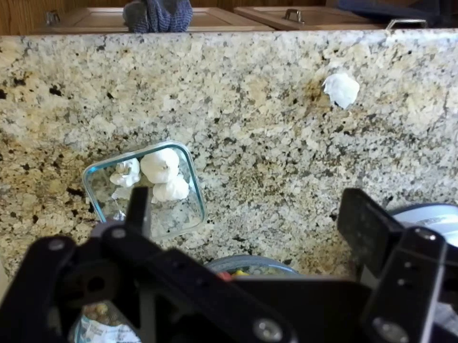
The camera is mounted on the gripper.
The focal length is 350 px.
The width across the white papery scrap works out to 5.7 cm.
distance from the white papery scrap at (342, 90) to the speckled granite countertop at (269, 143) is roughly 13.6 cm
The white papery scrap appears at a camera distance of 54.3 cm.
From where the picture was taken, the speckled granite countertop is about 58.5 cm away.
